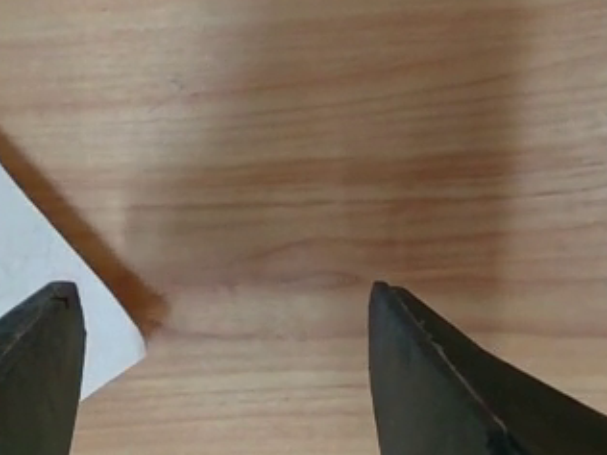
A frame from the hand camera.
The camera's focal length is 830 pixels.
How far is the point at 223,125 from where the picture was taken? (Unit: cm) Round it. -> 15
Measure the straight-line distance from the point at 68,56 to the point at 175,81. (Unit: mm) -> 22
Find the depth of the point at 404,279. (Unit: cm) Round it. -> 16
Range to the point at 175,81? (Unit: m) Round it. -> 0.15
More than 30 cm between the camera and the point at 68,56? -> no
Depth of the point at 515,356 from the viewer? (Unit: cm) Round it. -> 16
